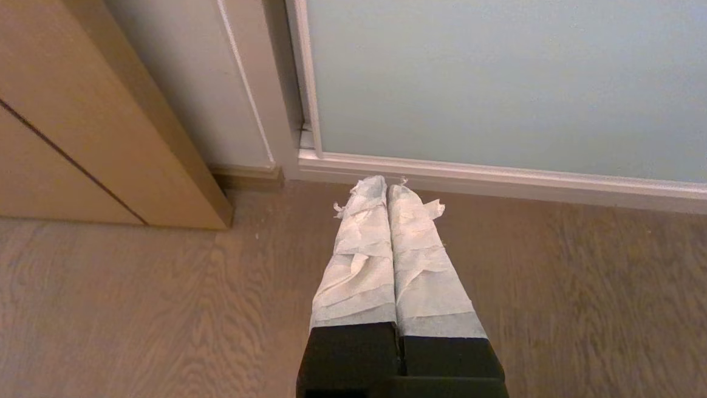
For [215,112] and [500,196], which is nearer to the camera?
[215,112]

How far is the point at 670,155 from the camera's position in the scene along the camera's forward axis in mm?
698

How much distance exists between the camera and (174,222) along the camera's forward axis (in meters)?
0.73

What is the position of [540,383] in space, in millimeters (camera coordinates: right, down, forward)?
(317, 315, 667)

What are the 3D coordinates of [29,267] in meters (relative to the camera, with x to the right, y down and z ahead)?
(-0.622, 0.130, 0.734)

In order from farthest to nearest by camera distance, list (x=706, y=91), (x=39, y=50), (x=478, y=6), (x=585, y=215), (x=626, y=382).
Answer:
(x=585, y=215) > (x=626, y=382) > (x=706, y=91) > (x=478, y=6) > (x=39, y=50)

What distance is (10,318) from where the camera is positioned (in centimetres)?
69.3

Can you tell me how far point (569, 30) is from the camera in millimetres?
477

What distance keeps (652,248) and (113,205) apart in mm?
1013

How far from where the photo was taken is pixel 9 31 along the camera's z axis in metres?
0.34

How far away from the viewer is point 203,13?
1.484 ft

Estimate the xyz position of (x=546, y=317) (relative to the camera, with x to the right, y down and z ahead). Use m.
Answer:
(0.350, 0.215, 0.715)

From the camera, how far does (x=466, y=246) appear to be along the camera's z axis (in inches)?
30.43

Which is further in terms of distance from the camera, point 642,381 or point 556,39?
point 642,381

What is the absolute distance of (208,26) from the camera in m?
0.47

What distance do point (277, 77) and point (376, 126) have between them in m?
0.19

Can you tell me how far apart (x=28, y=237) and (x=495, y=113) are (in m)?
0.90

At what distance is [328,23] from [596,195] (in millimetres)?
631

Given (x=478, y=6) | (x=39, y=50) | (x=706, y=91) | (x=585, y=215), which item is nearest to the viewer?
(x=39, y=50)

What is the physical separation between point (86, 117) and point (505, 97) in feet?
1.82

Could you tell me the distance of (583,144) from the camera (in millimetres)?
682

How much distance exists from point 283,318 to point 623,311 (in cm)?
62.0

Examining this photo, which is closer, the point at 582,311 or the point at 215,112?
the point at 215,112
